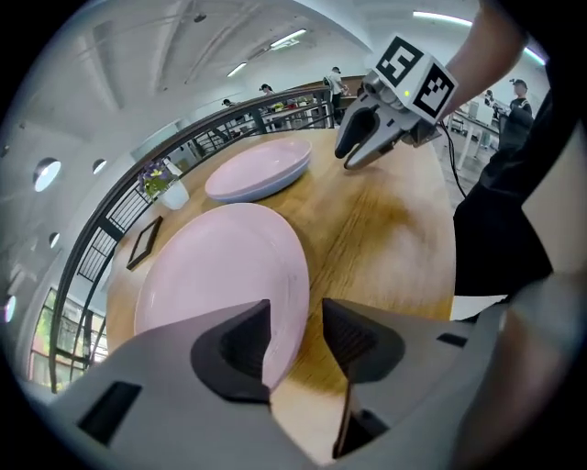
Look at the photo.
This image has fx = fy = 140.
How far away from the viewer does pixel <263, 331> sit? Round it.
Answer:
3 inches
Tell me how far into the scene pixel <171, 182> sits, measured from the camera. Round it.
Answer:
11 inches
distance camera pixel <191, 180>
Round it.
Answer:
19 inches
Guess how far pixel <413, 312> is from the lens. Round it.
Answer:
4 inches
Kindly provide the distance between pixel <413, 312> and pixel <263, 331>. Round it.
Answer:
5 inches
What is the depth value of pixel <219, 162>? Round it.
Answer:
21 inches
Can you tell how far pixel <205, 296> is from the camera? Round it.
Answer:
6 inches
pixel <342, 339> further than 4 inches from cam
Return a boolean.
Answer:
false
